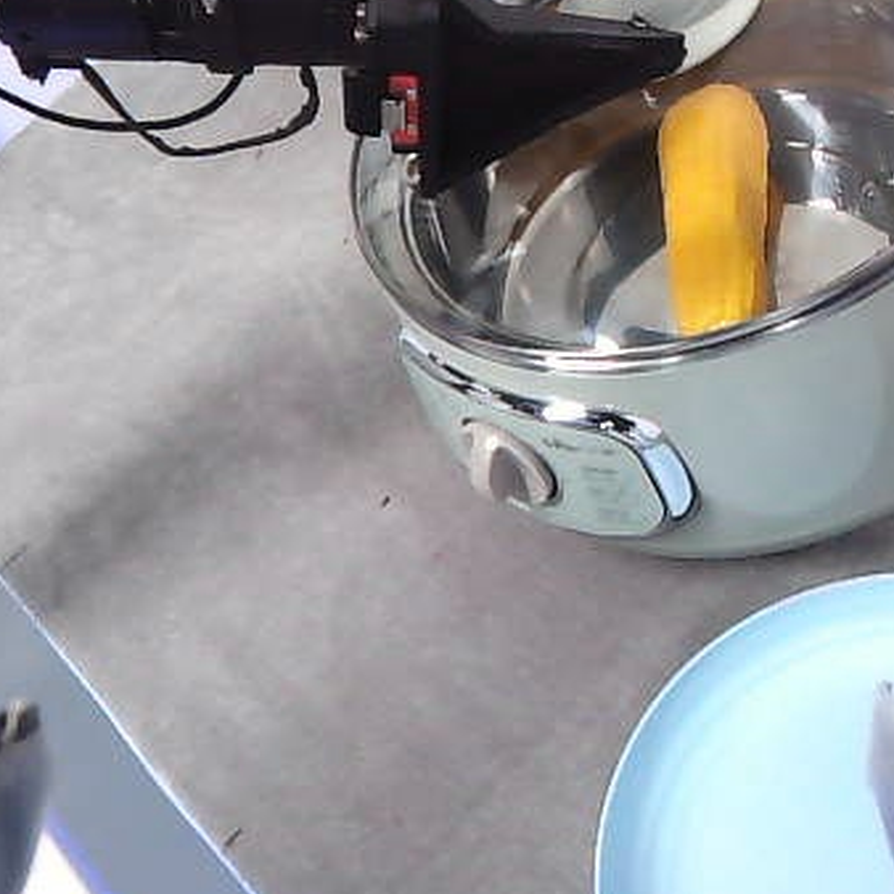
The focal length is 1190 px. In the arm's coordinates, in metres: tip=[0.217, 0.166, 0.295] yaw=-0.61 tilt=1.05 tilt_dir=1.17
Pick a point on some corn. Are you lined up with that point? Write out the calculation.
Corn: pixel (718, 128)
Where the gripper would land if it went straight down: below the image
Gap right in the image ≈ 0.038 m
Gap up in the image ≈ 0.332 m
Image right, in the arm's axes = (cos(yaw), sin(yaw)) = (cos(-0.61), sin(-0.61)) = (0.820, -0.573)
Image up, in the arm's axes = (-sin(yaw), cos(yaw)) = (0.573, 0.820)
Move = gap right · image right + gap up · image up = 0.038 · (0.820, -0.573) + 0.332 · (0.573, 0.820) = (0.221, 0.250) m
New position = tip + move = (0.217, 0.166) + (0.221, 0.250) = (0.438, 0.416) m
Distance to move = √(0.221² + 0.250²) = 0.334 m
Lined up (within 0.02 m)? 0.334 ≥ 0.02, so no
